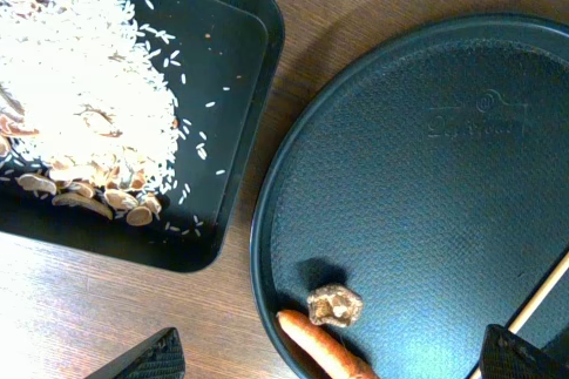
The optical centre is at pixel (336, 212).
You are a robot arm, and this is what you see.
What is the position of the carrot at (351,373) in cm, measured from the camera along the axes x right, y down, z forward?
(1.4, 13.9, 32.7)
